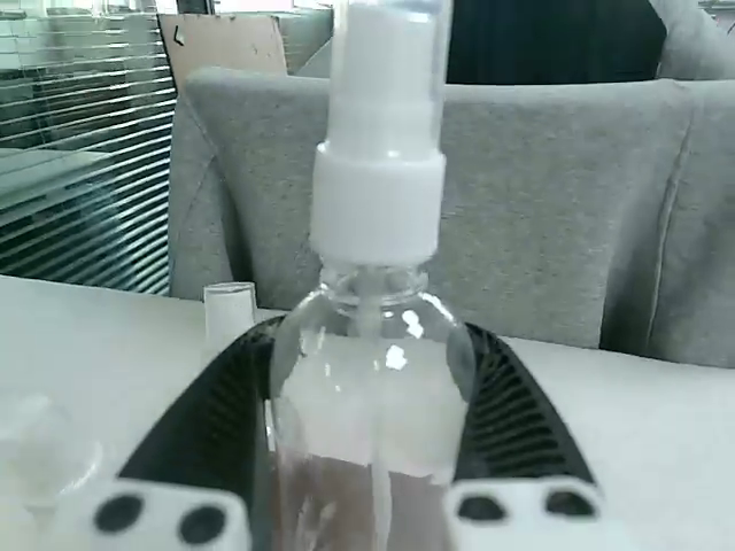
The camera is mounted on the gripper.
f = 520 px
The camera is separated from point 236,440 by 92 mm.
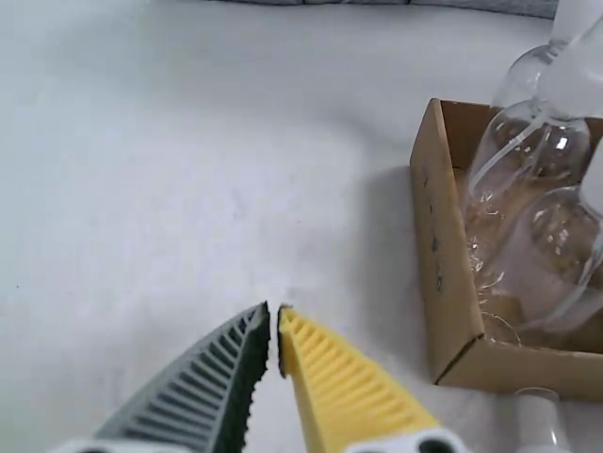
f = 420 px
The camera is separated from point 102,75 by 354 mm.
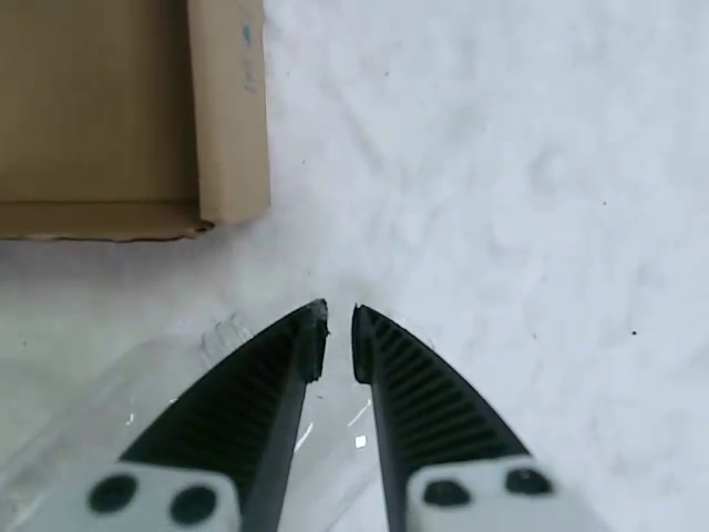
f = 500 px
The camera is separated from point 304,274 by 167 mm.
